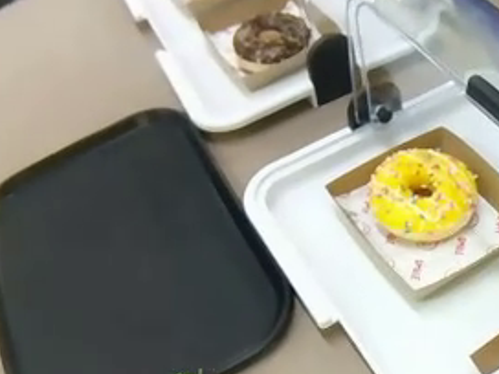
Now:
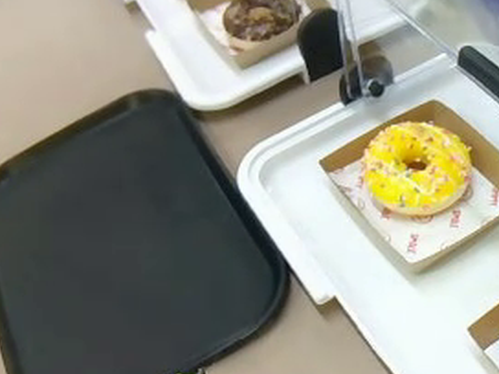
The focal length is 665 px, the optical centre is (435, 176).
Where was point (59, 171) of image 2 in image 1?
[66, 187]
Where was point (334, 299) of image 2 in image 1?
[338, 323]
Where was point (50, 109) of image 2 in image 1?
[58, 124]
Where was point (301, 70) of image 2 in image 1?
[310, 94]
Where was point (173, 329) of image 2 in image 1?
[176, 348]
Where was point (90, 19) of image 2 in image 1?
[101, 36]
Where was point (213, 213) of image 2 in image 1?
[219, 234]
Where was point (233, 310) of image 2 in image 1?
[237, 332]
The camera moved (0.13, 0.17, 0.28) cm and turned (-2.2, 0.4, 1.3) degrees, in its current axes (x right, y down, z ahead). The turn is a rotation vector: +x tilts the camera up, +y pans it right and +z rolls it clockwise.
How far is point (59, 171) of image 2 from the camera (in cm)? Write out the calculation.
In image 1: (66, 187)
Lens distortion: too large to triangulate
Estimated depth ≈ 62.4 cm
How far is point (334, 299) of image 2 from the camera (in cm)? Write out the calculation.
In image 1: (338, 323)
Lens distortion: small
Corrected for the turn = (338, 323) rotated by (2.2, -0.4, -1.3) degrees = (337, 299)
Parallax in x = 337 − 334 = 3 px, too small to triangulate
Estimated depth ≈ 52.2 cm
